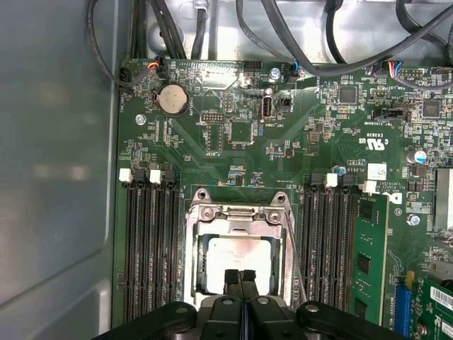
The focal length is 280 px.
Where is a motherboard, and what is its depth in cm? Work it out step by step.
Position in the image: (277, 171)
Opposite edges: (117, 191), (447, 204)
Apparent span = sqrt((447 - 117)**2 + (204 - 191)**2) = 330 px
True span ~ 22.6 cm
Distance = focal length * true span / apparent span = 280 * 22.6 / 330 = 19.2 cm
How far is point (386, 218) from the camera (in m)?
0.162
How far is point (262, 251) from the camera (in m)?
0.190
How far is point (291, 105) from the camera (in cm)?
19.8
